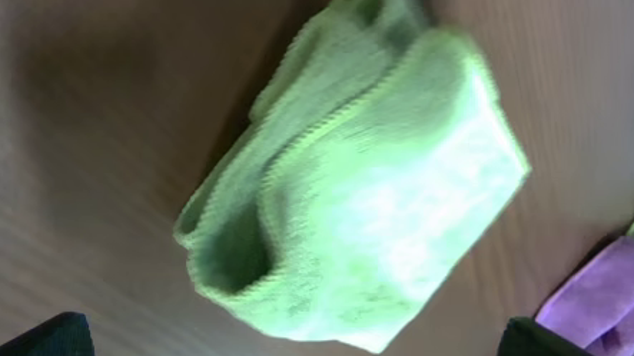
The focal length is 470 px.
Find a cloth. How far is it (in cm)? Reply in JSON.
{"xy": [364, 182], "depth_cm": 18.0}
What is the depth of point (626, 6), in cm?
29.4
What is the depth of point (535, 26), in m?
0.250
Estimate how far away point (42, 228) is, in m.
0.151
